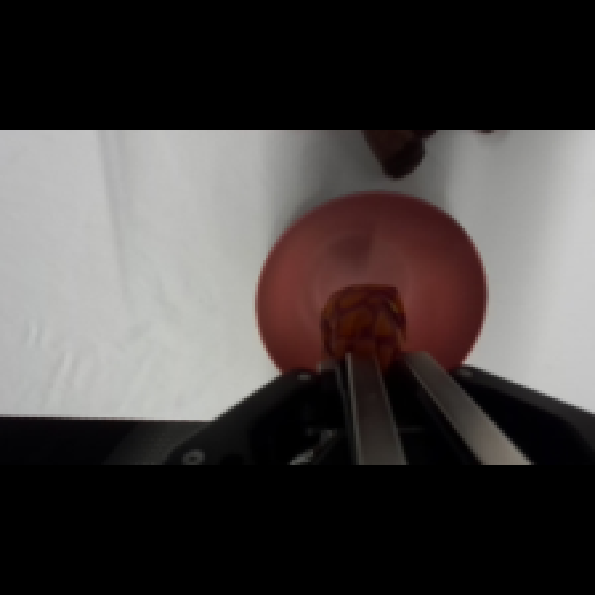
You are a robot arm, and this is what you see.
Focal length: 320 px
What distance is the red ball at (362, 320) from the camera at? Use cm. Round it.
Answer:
13 cm
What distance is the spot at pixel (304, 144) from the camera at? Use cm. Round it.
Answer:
26 cm
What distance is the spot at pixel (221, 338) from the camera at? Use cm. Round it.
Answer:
32 cm
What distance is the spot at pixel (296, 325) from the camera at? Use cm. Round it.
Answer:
29 cm
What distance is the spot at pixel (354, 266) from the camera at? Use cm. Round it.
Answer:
29 cm
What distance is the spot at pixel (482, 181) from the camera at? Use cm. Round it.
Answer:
27 cm
